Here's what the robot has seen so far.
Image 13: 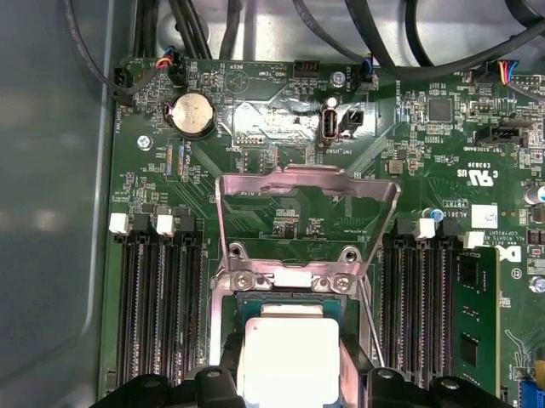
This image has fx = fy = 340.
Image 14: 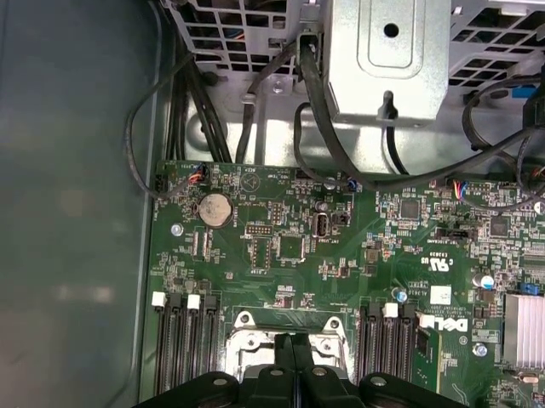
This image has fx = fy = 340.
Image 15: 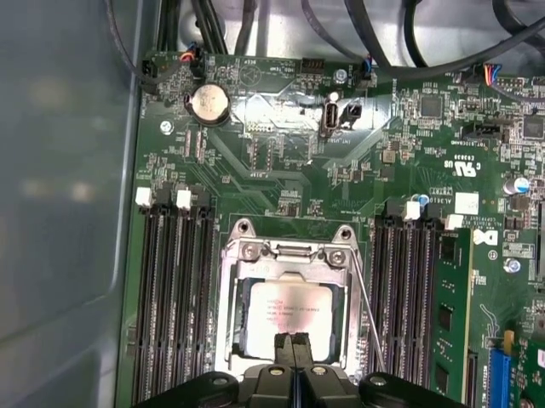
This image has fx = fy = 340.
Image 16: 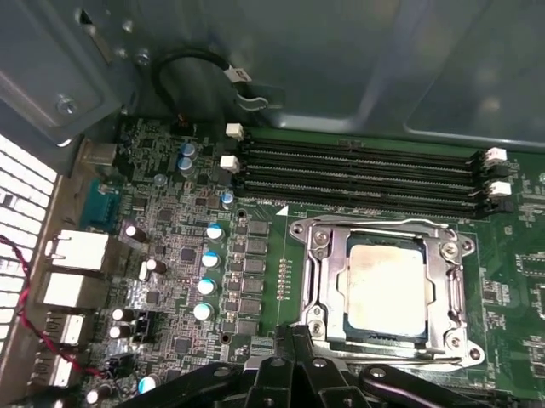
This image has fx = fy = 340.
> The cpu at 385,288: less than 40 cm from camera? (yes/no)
Yes.
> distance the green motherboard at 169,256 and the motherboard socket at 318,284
About 8.1 cm apart.
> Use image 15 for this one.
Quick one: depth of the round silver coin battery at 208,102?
Approximately 18.2 cm.
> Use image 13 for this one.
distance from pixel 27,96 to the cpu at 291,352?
I get 14.0 cm.
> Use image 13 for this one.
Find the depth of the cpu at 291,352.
14.9 cm, roughly.
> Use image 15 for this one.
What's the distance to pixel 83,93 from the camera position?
13.9 cm, roughly.
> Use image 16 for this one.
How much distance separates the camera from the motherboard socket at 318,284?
Approximately 17.5 cm.
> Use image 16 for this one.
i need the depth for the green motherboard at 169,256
Maybe 18.4 cm.
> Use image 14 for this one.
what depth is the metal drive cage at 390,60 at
About 13.4 cm.
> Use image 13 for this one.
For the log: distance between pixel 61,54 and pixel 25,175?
Best guess: 5.1 cm.
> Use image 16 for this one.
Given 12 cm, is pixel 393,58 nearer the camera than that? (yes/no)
No.
